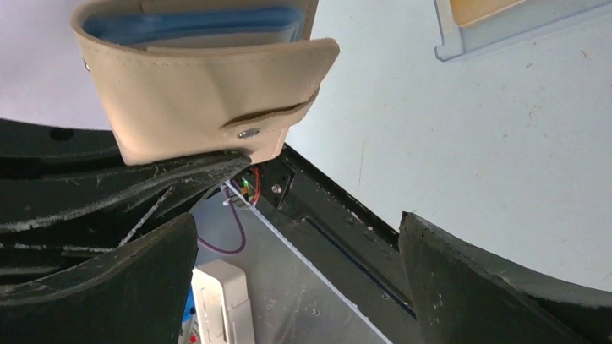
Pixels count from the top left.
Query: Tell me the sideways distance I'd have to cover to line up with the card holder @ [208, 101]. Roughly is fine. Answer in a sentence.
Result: The sideways correction needed to align the end effector with the card holder @ [208, 101] is 31 millimetres left.
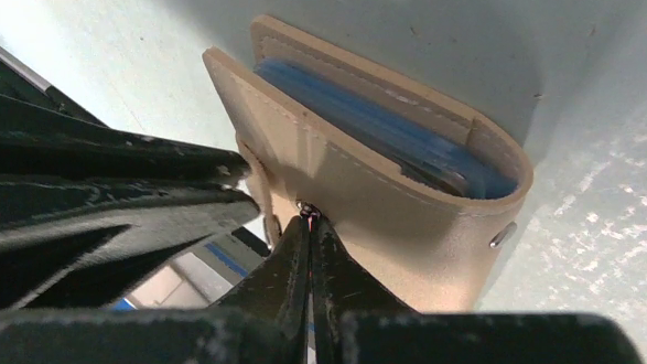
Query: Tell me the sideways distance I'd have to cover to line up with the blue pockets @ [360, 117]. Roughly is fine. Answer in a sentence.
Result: The sideways correction needed to align the end effector with the blue pockets @ [360, 117] is 11 millimetres right.
